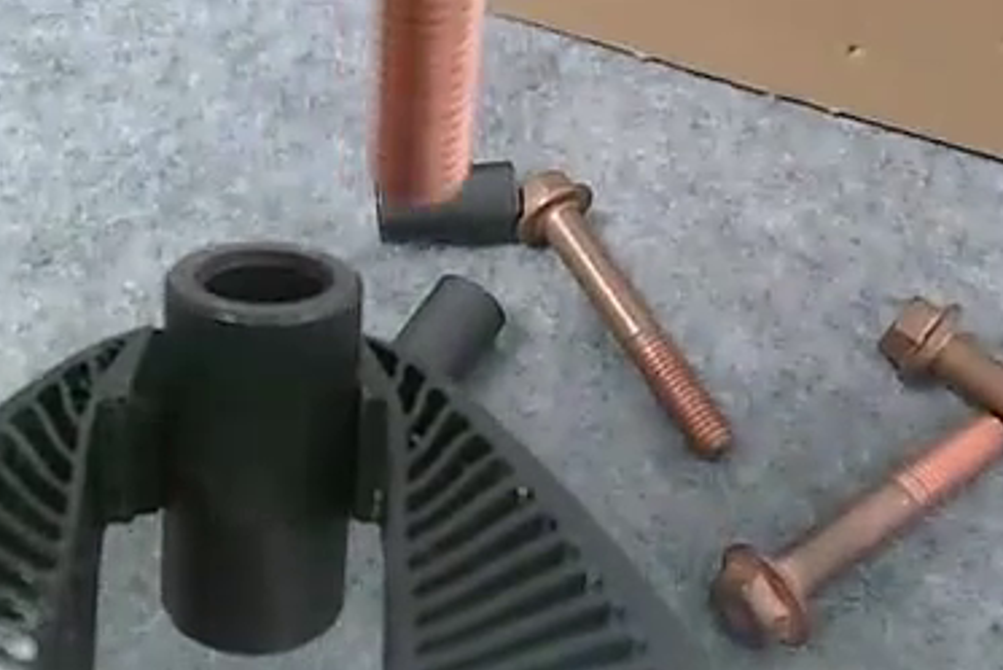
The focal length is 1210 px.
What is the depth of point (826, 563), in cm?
23.7
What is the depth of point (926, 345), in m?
0.26
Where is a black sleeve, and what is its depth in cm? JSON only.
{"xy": [254, 448], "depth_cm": 11.2}
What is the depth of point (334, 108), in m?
0.33
